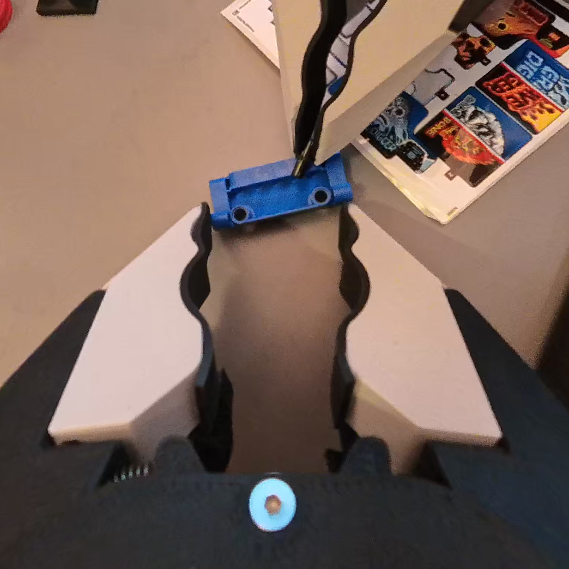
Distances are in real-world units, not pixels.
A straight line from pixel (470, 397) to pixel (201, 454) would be 4.4 inches long.
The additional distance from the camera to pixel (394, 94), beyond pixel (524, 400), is 1.7 inches.
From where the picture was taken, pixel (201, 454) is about 5.9 inches away.
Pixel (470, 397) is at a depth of 2.8 inches.
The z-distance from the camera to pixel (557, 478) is 2.4 inches.
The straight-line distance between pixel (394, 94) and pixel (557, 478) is 4.0 inches.
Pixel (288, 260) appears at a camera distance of 6.0 inches.
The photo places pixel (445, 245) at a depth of 5.8 inches.
